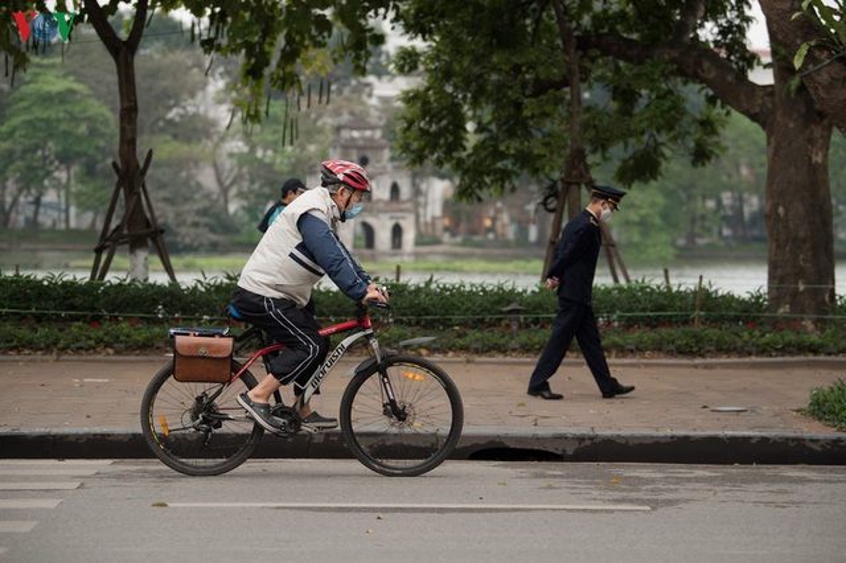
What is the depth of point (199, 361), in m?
16.46
